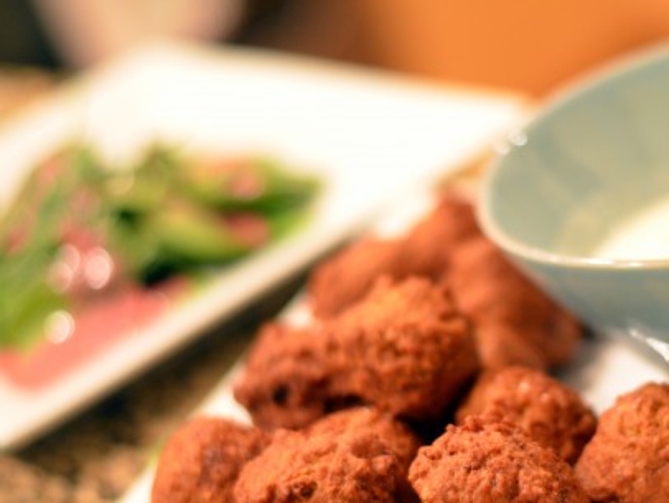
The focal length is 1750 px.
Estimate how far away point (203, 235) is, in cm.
51.8
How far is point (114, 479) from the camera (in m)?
0.439
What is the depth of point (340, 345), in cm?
37.0
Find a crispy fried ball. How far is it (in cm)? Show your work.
Position in the image: (364, 360)
Edge pixels: (234, 390), (473, 335)
Apparent size = √((473 − 234)² + (390 − 335)²) = 245 px
Real size ≈ 5.2 cm
Depth = focal length × real size / apparent size = 1750 × 5.2 / 245 = 37.1 cm
